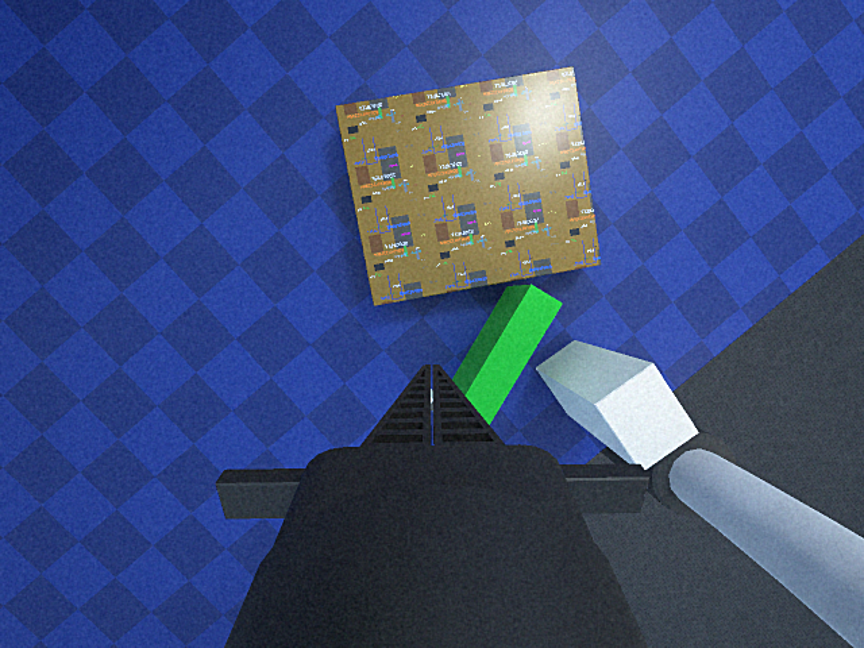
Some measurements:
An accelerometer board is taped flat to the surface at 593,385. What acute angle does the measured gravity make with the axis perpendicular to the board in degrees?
Around 90 deg
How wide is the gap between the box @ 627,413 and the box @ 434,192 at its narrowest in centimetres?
Around 7.2 centimetres
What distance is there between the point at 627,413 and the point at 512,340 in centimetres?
Around 9.6 centimetres
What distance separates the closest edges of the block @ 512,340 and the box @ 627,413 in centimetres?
Around 3.8 centimetres
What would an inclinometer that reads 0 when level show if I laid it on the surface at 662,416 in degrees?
Around 0 deg
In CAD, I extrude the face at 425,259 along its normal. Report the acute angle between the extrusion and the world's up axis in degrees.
Around 0 deg
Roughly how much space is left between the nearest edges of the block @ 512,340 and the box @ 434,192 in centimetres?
Around 0.5 centimetres
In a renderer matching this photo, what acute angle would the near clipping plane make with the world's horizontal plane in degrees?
Around 5 deg
